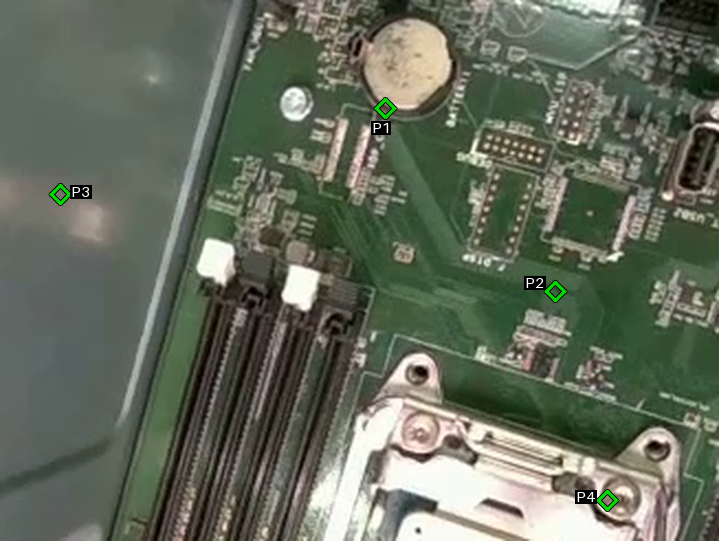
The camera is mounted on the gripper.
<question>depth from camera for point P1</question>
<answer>roughly 20.3cm</answer>
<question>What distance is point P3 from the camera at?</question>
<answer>roughly 15.4cm</answer>
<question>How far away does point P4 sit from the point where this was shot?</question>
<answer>roughly 18.9cm</answer>
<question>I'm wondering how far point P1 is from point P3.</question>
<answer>roughly 8.0cm</answer>
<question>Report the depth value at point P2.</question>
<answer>roughly 19.9cm</answer>
